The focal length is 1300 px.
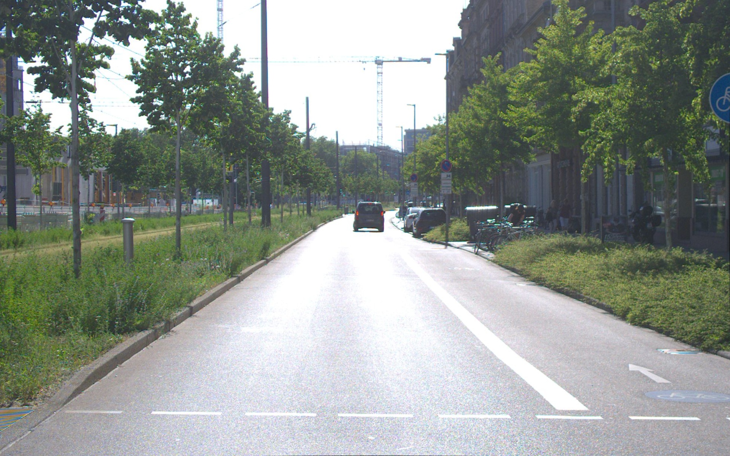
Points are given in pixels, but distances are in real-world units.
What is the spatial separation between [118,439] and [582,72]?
29.0 meters

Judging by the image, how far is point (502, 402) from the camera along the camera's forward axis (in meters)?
10.5

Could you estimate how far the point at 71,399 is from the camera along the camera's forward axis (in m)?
9.92

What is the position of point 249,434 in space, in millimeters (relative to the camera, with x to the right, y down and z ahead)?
(-763, 1418, 8805)

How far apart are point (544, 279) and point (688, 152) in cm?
458

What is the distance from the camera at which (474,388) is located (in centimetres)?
1104

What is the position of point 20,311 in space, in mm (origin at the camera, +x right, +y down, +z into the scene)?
(-3410, 873, 12982)

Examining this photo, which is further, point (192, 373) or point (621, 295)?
point (621, 295)

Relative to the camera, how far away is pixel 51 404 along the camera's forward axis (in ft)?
32.3

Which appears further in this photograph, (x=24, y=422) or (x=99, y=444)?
(x=24, y=422)

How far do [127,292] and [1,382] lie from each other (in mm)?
4262

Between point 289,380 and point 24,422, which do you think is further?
point 289,380

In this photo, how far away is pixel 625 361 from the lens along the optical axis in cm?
1350

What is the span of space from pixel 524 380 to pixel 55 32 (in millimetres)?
7683

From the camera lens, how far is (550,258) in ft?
99.9

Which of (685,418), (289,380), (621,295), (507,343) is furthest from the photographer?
(621,295)

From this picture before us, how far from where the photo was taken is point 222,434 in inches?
346

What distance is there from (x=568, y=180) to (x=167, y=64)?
46.8 meters

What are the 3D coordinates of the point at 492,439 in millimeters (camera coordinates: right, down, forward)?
(877, 1443, 8773)

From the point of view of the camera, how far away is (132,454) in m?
7.99

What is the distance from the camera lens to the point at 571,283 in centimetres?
2500

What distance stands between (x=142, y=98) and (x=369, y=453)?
759 inches

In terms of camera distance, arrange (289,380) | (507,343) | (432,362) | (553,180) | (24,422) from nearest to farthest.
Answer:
(24,422) → (289,380) → (432,362) → (507,343) → (553,180)
